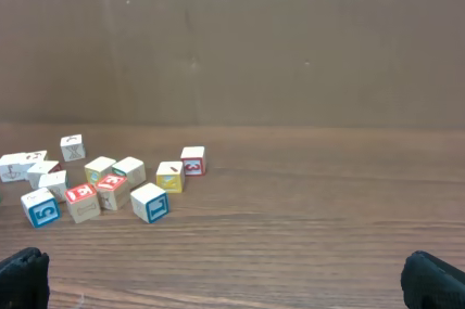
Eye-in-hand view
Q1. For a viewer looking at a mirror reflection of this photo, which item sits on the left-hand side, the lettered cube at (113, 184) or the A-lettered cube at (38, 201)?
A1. the lettered cube

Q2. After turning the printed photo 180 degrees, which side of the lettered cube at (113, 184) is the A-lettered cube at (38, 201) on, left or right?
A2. right

